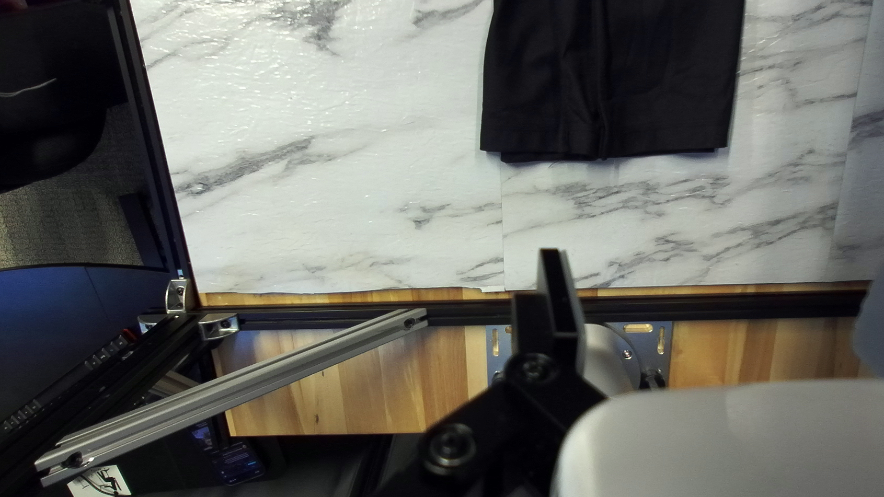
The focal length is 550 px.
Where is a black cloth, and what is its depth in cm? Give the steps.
Position in the image: (611, 50)
Opposite edges: (484, 68), (736, 68)
Size in pixels = 736 - 484 = 252 px
Actual size ≈ 20.8 cm
Depth = focal length · actual size / size in pixels = 550 · 20.8 / 252 = 45.4 cm
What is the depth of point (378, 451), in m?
1.102
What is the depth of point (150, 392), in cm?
48.5
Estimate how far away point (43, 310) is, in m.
0.785
